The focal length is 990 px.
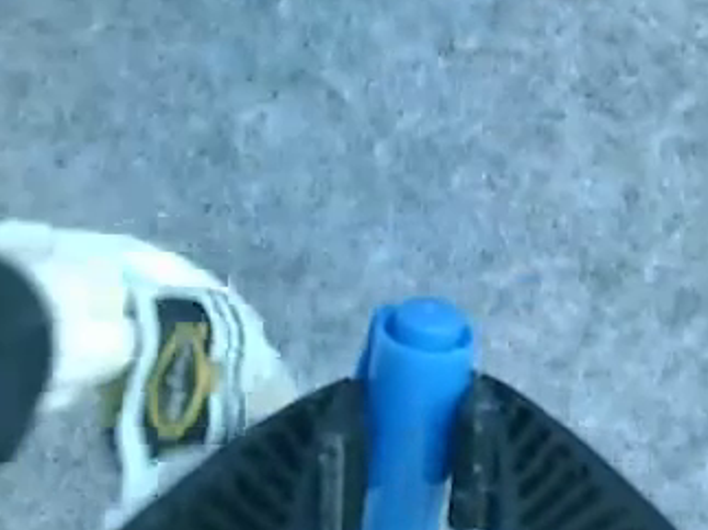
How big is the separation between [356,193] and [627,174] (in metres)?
0.059

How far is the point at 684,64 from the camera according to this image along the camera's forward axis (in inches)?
7.70

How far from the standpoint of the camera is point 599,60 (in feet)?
0.649

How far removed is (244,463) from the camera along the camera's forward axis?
114 mm

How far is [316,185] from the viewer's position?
215mm

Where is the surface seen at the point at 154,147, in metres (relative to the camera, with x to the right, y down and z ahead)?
(-0.042, -0.025, 0.217)

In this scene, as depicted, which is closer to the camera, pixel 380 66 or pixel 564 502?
pixel 564 502

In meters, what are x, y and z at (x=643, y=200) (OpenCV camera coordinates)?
(0.062, -0.014, 0.206)

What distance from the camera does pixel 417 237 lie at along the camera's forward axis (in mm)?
216

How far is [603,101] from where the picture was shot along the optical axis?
0.657 ft

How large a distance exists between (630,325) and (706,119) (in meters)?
0.048

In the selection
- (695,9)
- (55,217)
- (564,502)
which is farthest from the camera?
(55,217)

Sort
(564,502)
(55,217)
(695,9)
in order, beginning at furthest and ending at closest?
(55,217) → (695,9) → (564,502)

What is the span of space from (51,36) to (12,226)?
0.136 ft

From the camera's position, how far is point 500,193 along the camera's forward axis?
0.689 feet

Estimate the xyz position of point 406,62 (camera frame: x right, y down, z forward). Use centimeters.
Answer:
(1.1, -4.2, 20.3)

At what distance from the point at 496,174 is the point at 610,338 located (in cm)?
4.6

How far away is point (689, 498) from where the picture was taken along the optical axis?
0.227m

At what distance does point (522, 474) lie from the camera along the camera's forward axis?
4.41 inches

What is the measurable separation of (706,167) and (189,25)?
0.112 meters

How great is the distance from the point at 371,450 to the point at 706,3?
12.1cm

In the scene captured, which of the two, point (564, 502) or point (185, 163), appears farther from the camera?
point (185, 163)

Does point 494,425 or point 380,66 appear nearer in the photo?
point 494,425
